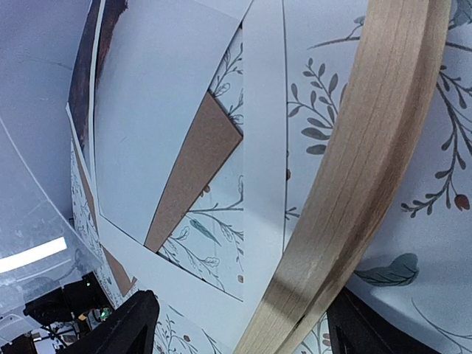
- For a straight-on approach to the wood strip at column 399, row 55, what lateral and vertical repositioning does the gripper need first? Give it in cm.
- 4.6 centimeters right; 9.5 centimeters up
